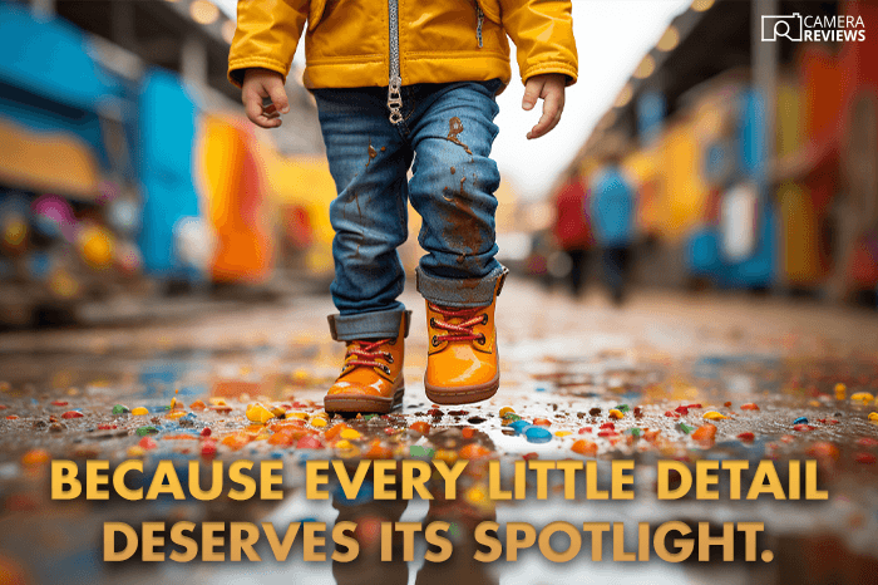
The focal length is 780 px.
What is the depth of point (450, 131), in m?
0.948
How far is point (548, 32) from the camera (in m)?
0.948
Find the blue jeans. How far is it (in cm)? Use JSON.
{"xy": [432, 191], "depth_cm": 94.3}
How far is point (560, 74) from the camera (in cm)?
96.4
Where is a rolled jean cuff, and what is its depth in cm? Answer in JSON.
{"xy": [460, 289], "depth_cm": 98.9}
